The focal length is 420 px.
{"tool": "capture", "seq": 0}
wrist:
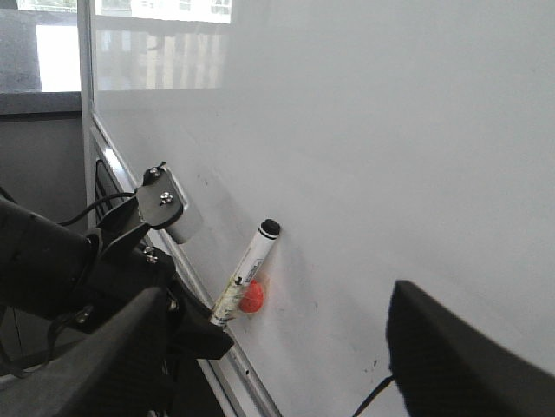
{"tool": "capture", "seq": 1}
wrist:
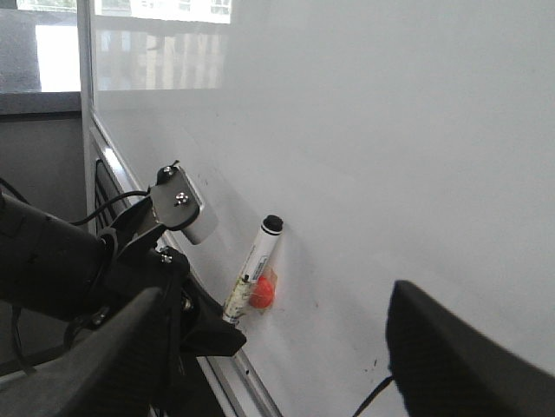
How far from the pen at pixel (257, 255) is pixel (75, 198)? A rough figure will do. ~76 centimeters
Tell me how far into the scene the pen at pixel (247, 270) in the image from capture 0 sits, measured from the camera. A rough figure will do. ~33 centimeters
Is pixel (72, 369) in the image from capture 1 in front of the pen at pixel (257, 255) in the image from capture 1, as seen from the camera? Yes
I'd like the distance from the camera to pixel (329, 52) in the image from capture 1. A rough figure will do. ~25 centimeters
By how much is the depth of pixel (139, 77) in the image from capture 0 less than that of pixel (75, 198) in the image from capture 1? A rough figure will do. 41 centimeters
